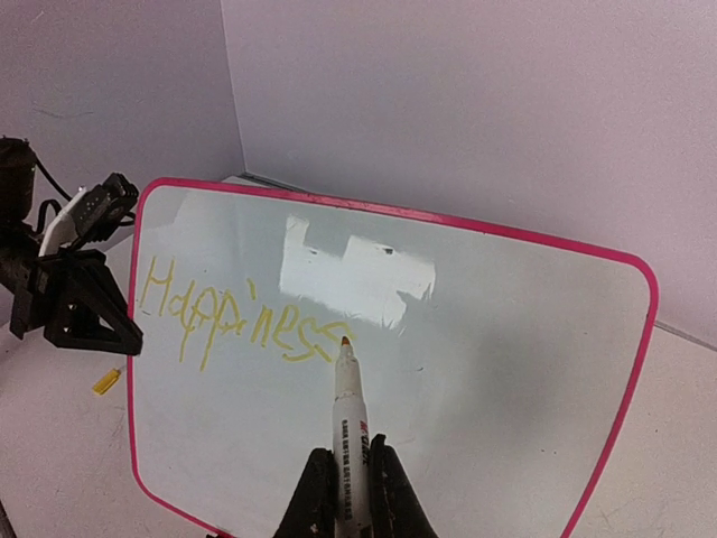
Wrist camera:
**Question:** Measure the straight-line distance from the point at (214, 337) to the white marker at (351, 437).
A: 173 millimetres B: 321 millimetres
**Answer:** A: 173 millimetres

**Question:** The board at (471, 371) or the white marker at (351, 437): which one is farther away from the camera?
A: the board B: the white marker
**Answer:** A: the board

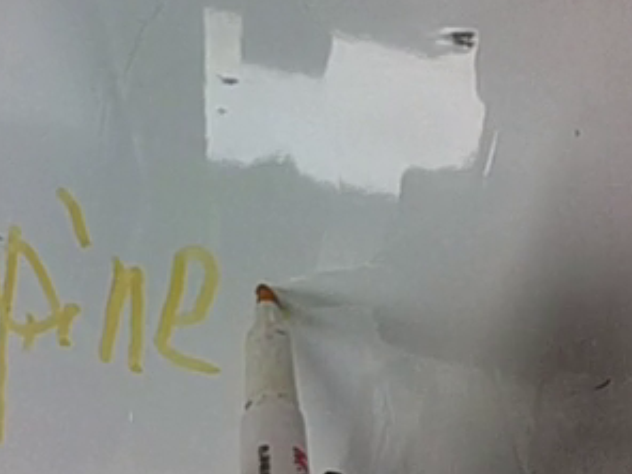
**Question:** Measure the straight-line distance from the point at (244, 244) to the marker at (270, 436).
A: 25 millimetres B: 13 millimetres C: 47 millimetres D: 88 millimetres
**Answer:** C: 47 millimetres

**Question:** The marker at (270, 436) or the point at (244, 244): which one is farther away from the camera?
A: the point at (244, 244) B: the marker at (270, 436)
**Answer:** A: the point at (244, 244)

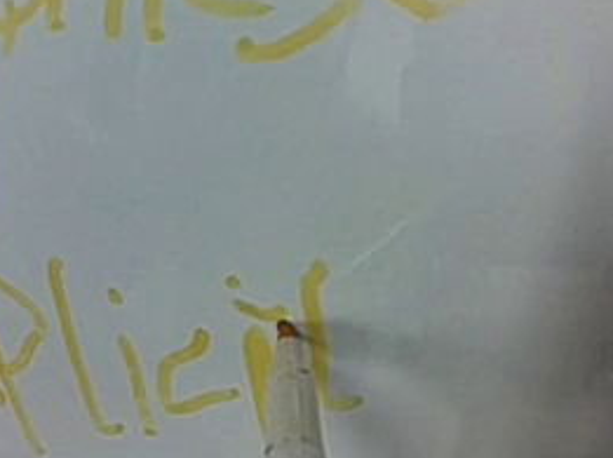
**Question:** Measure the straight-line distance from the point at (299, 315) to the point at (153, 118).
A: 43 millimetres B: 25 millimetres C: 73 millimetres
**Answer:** A: 43 millimetres

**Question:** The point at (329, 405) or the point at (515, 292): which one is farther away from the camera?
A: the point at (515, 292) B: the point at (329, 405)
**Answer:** B: the point at (329, 405)

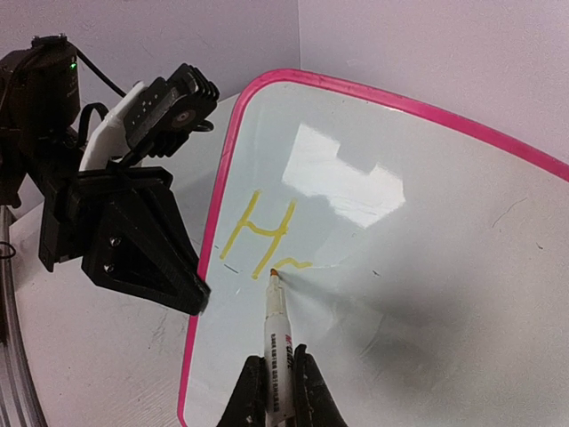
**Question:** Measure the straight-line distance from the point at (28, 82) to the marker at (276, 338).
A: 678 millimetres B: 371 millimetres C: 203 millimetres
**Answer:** C: 203 millimetres

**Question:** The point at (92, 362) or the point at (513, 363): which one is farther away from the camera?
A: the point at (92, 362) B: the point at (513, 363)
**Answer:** A: the point at (92, 362)

